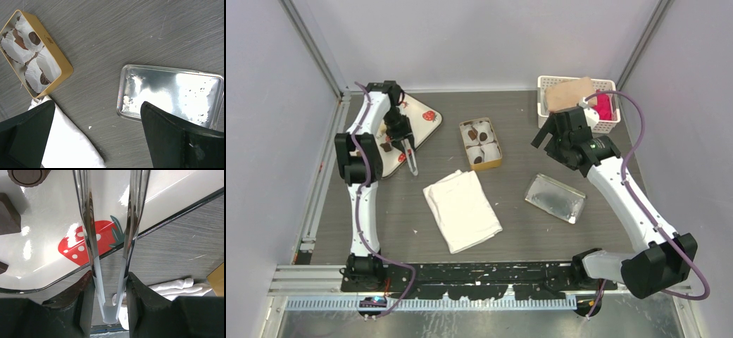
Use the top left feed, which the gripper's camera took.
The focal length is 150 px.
To line up with the gold tin at pixel (64, 66), the gripper must shift left.
The TCP must translate sideways to align with the folded white cloth at pixel (68, 143), by 3 inches to the left.
To be level with the folded white cloth at pixel (68, 143), the gripper must still advance 2 inches.
Measured along the approach axis, the fingertips are short of the gold tin at pixel (64, 66) by 7 inches.
